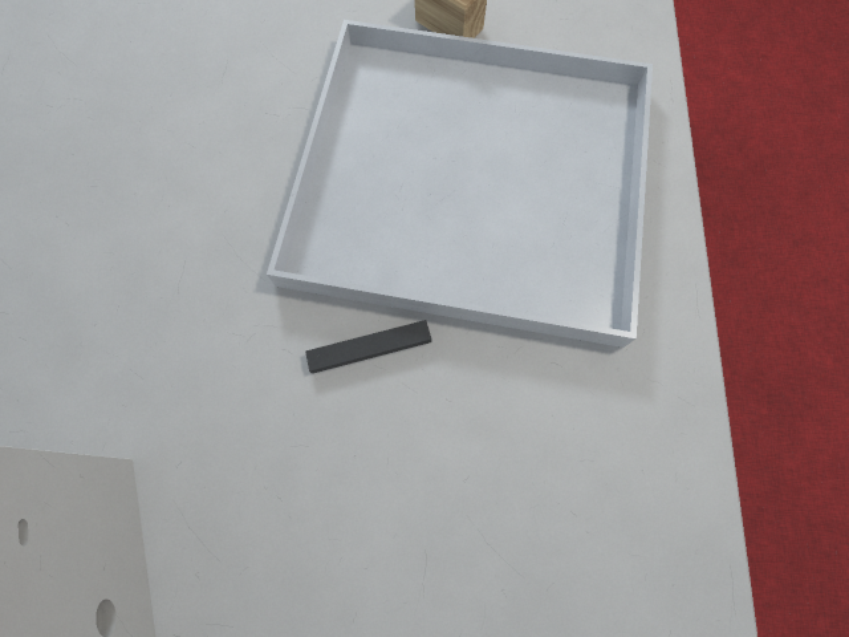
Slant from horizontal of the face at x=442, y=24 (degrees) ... 90
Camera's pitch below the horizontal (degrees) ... 72
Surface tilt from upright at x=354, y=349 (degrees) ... 90
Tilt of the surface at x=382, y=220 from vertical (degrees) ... 90
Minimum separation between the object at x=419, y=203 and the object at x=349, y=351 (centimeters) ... 0.7
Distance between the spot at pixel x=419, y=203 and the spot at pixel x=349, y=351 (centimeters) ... 11.1
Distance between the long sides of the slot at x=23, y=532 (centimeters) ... 0.5
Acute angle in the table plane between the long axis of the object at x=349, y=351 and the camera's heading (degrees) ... 75
